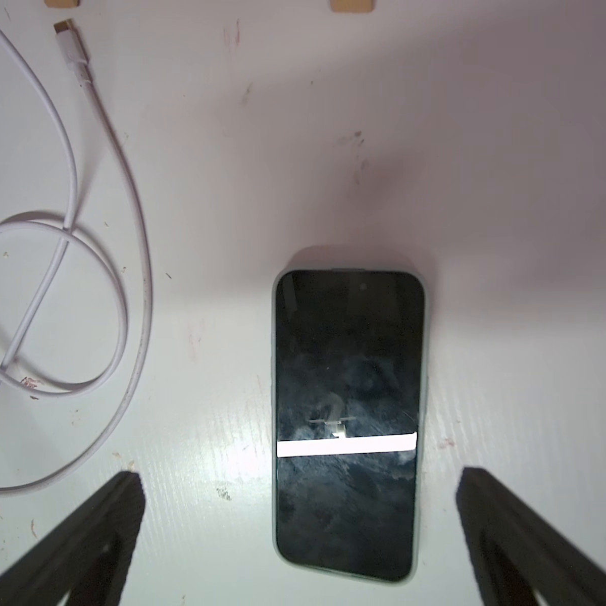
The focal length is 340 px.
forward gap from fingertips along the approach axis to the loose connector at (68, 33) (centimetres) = 16
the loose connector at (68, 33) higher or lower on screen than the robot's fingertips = higher
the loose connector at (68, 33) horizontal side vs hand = left
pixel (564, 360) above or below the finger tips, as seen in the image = above
